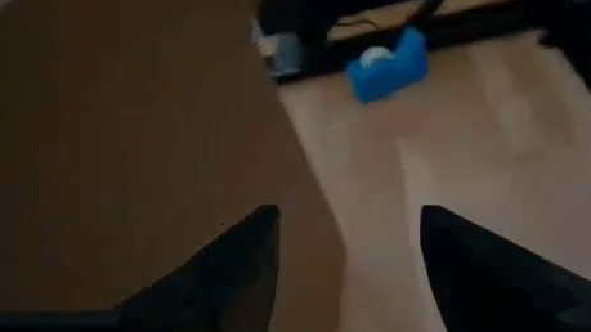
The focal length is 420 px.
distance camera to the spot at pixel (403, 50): 60.9 cm.
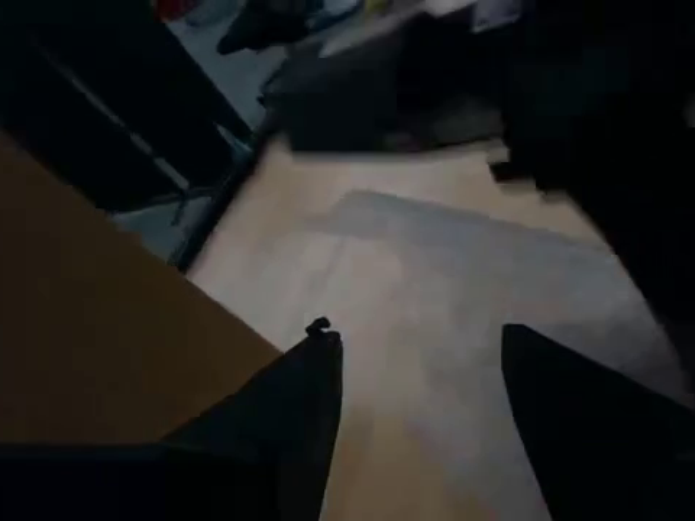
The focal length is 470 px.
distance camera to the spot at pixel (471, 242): 33.8 cm.
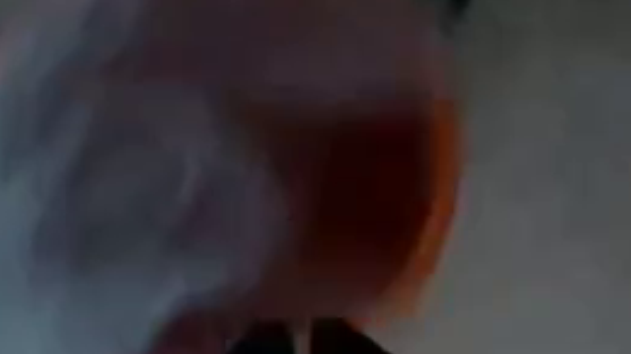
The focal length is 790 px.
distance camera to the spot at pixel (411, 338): 25.9 cm.
